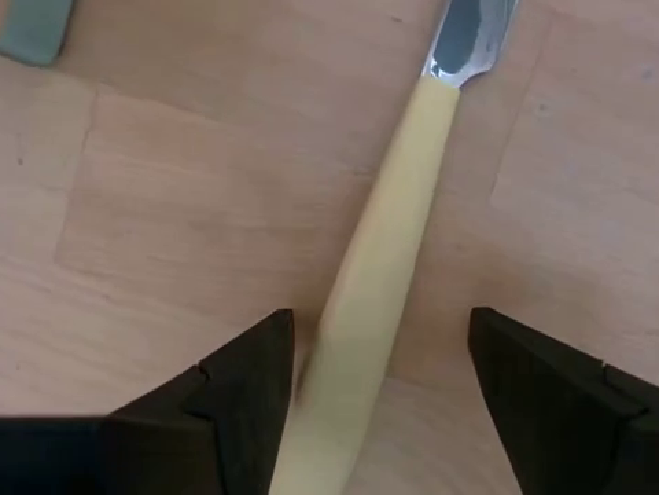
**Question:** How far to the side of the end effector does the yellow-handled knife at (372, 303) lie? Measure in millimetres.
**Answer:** 3 mm to the left

